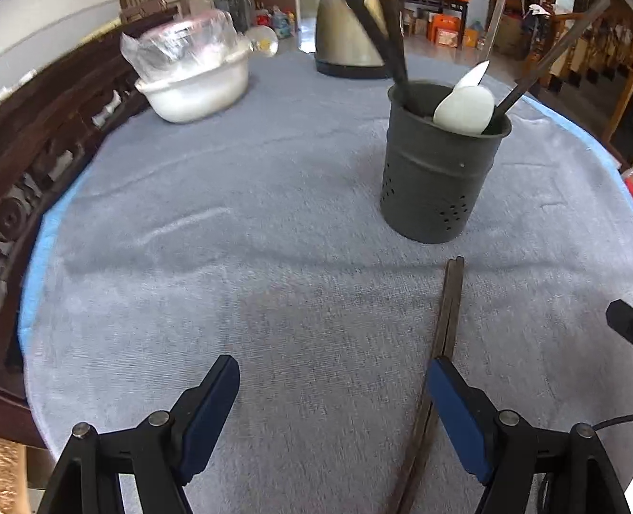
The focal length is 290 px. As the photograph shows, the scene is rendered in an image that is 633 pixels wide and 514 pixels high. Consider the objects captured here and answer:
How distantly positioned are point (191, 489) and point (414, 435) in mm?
141

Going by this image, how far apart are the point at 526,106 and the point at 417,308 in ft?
1.62

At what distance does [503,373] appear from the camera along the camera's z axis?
15.3cm

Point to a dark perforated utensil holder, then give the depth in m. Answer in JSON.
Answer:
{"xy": [441, 165], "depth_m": 0.156}

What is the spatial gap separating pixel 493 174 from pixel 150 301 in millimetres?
348

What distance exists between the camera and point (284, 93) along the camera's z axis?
1.302 ft

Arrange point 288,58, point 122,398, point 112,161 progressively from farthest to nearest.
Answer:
point 288,58
point 112,161
point 122,398

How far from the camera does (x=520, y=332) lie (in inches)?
6.58

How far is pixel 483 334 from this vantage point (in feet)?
0.56

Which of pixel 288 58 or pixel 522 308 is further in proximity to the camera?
pixel 288 58

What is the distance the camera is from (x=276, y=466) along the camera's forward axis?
134 mm

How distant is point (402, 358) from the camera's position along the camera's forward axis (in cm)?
16.7

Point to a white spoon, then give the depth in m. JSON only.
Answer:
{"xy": [465, 111], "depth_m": 0.137}

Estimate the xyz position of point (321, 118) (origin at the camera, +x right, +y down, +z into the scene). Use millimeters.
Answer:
(5, -173, 337)

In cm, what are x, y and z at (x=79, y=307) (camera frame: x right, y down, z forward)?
(-22.1, 4.1, 20.2)

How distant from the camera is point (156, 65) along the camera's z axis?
28.5 centimetres

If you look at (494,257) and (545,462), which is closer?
(545,462)

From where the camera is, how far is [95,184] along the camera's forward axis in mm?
312

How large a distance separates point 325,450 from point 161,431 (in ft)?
0.36

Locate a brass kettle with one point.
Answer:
(356, 27)
